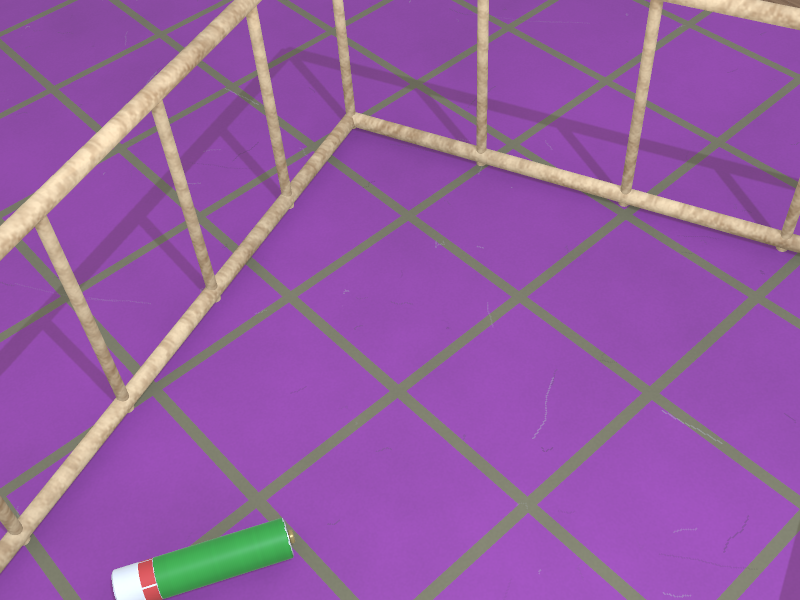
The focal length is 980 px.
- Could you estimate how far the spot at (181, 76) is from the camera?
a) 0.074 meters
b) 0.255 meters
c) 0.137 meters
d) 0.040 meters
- b
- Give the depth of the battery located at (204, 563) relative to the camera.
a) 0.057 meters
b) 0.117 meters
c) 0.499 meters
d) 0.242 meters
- d
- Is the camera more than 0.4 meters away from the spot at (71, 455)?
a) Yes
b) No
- b
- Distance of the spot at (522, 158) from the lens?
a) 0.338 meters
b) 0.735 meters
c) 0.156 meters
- a
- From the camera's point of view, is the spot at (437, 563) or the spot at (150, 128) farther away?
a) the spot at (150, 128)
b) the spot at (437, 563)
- a
